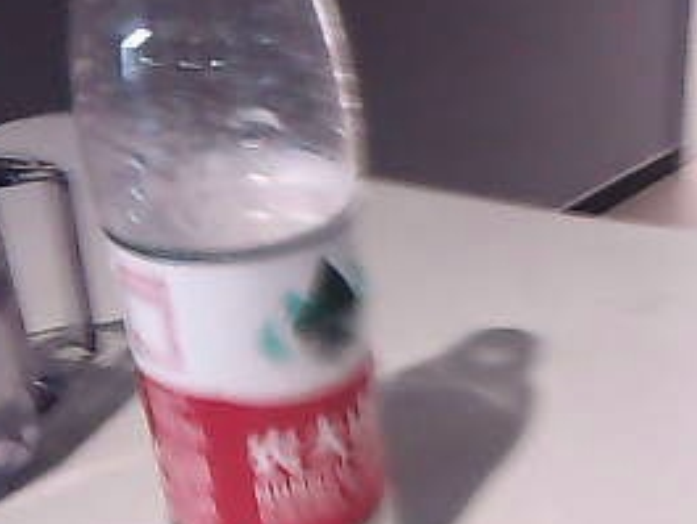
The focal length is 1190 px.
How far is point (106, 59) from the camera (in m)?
0.264
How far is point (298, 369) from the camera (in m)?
0.298
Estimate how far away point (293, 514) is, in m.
0.320
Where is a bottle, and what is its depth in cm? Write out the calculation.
Location: (214, 85)
Edge pixels: (105, 229), (354, 207)
Size in the image = √((354 − 105)² + (229 − 207)²) = 250 px
True size ≈ 5.8 cm
Depth = focal length × true size ÷ size in the image = 1190 × 5.8 ÷ 250 = 27.6 cm
